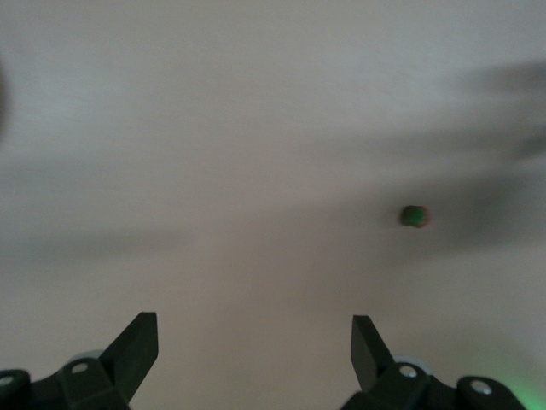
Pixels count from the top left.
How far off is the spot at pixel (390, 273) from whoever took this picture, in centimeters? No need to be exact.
Around 50 centimeters.
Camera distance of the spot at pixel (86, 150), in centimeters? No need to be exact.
I'd say 40 centimeters.
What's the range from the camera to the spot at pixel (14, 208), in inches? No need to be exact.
The spot at pixel (14, 208) sits about 16 inches away.
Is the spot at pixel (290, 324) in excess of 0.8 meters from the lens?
No.
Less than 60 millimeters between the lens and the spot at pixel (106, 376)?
No.
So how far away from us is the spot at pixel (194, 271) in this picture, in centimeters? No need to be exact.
Approximately 46 centimeters.
